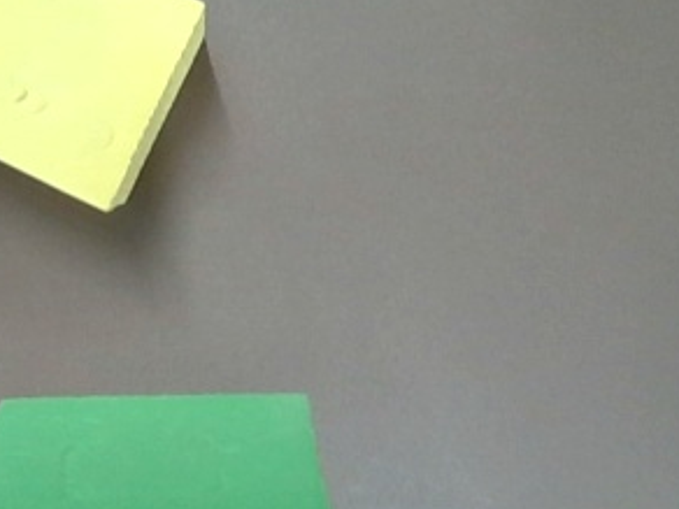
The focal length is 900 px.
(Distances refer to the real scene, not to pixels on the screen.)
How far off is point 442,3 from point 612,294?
4.44 inches

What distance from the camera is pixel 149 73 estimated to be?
234 mm

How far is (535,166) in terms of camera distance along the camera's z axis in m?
0.312

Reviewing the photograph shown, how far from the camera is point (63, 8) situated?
0.749ft

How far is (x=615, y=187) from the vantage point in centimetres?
31.7

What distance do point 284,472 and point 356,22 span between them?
19.6 cm

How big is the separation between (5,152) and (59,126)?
0.016 metres

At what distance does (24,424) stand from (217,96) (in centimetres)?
16.4

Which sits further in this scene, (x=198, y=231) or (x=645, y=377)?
(x=645, y=377)

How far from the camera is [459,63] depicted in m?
0.305

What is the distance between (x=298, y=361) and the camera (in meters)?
0.308

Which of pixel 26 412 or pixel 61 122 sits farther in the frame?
pixel 61 122

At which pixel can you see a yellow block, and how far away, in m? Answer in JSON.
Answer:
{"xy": [56, 56], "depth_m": 0.229}

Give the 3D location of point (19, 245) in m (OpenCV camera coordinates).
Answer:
(-0.107, -0.003, 0.291)

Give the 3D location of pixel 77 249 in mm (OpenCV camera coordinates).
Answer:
(-88, -2, 293)

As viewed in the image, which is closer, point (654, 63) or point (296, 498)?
point (296, 498)

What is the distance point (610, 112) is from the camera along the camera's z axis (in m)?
0.314

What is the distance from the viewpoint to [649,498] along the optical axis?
33.1 centimetres
